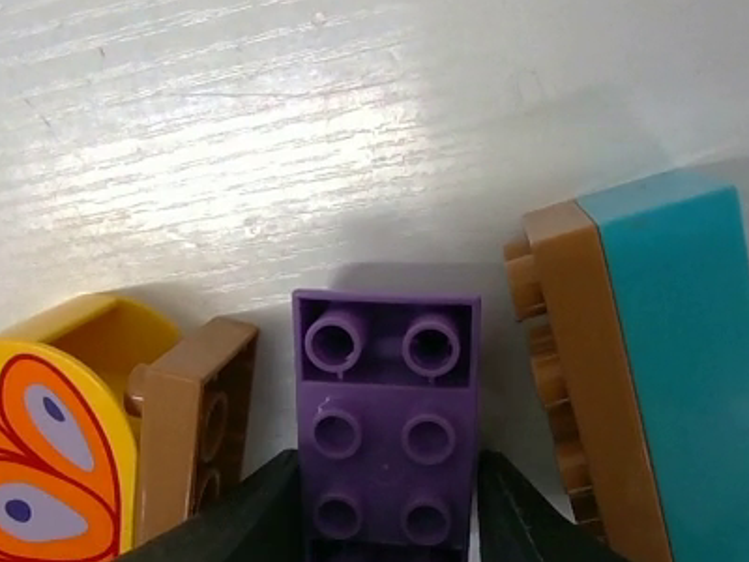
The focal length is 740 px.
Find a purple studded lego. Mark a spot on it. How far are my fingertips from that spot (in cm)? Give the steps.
Where the fingertips would meet: pixel (389, 471), depth ≈ 14.9 cm
Purple studded lego: pixel (384, 362), depth ≈ 12.5 cm
Ahead = object depth - fingertip depth = 12.5 - 14.9 = -2.4 cm
Right of the fingertips ≈ 0.0 cm
Down from the fingertips ≈ -2.2 cm
Distance = √(ahead² + right² + down²) = √((-2.4)² + 0.0² + (-2.2)²) = 3.3 cm
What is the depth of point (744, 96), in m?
0.123
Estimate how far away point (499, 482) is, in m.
0.123
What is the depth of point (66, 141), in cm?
13.6
